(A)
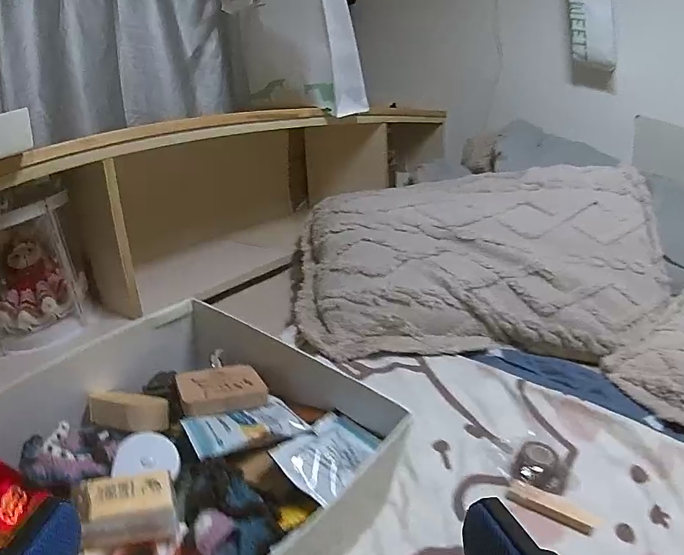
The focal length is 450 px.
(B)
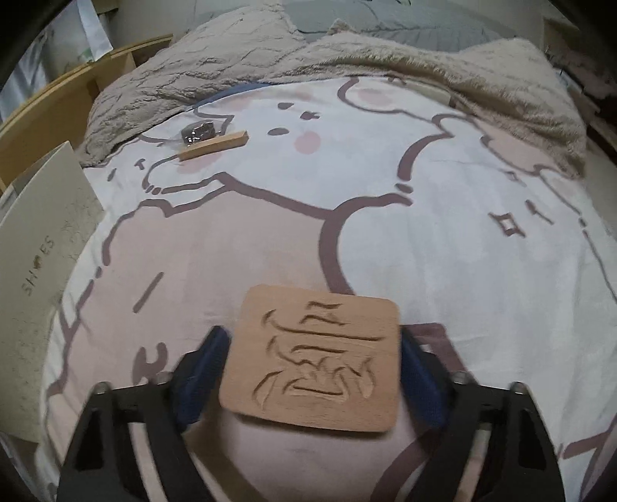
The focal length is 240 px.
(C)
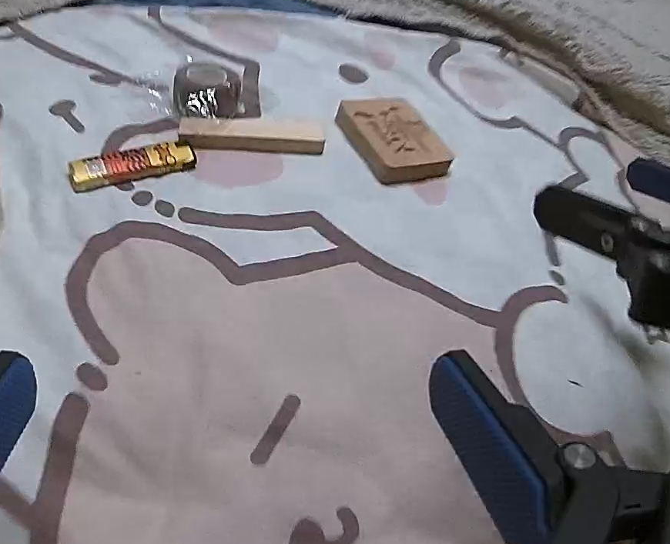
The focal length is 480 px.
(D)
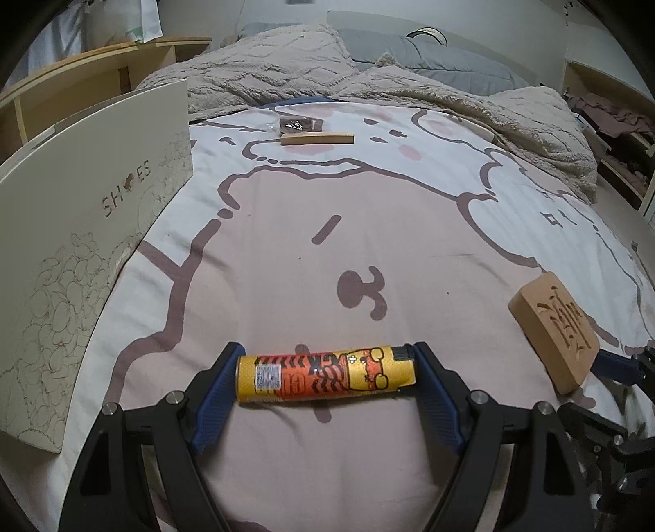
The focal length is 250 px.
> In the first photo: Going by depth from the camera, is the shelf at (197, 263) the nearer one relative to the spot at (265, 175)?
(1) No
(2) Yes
2
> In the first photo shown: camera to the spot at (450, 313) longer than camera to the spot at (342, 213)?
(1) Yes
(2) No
2
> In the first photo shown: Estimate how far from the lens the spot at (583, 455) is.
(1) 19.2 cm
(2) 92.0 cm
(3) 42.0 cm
3
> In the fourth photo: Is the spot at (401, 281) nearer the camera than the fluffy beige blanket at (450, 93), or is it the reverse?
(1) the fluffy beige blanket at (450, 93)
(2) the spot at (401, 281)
2
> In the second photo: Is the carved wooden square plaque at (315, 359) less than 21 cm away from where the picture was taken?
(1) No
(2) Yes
2
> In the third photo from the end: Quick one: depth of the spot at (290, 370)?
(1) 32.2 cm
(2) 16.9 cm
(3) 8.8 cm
3
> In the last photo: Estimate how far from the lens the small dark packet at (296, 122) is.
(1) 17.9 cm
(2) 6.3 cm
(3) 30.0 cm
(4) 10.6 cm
3
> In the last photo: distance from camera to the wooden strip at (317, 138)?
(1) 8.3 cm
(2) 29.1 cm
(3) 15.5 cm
2
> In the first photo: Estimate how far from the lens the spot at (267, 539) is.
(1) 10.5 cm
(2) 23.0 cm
2
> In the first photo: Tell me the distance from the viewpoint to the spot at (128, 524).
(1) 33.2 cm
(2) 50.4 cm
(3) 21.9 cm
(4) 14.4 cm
3
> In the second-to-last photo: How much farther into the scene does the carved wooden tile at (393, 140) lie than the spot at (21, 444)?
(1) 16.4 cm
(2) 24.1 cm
1
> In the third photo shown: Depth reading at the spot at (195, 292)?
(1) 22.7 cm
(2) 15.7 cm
1
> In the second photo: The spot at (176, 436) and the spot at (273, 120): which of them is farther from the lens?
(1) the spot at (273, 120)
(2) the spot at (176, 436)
1
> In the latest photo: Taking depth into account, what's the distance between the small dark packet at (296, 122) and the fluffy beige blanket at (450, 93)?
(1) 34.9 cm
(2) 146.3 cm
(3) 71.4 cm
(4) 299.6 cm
1
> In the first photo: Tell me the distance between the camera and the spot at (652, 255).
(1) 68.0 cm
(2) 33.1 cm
1
